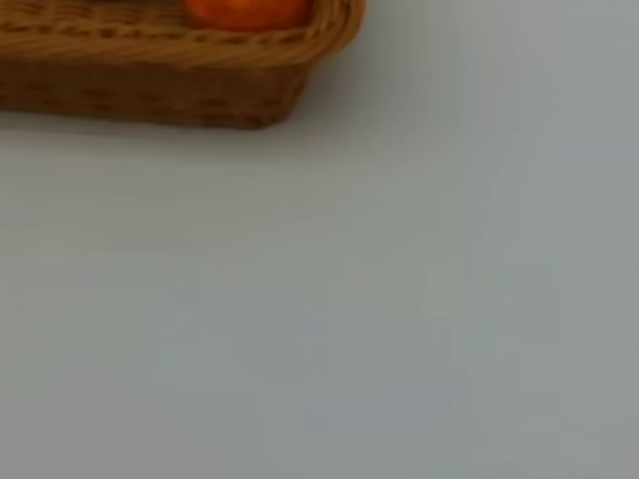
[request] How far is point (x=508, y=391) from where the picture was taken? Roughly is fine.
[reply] 461 mm
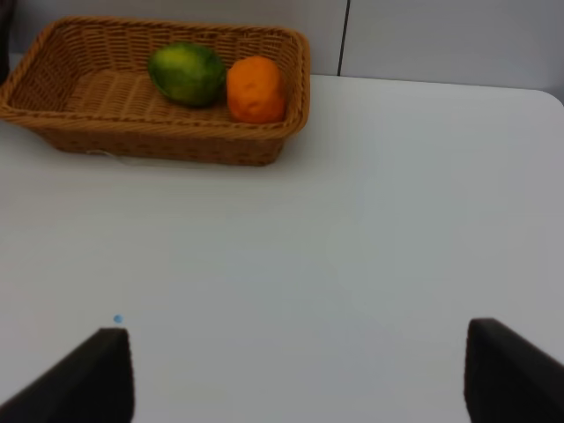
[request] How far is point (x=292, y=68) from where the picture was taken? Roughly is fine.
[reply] 588 mm
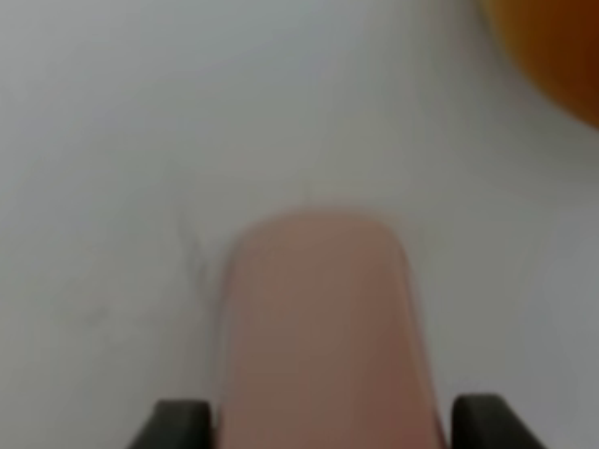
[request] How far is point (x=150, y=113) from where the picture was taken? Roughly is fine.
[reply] 141 mm
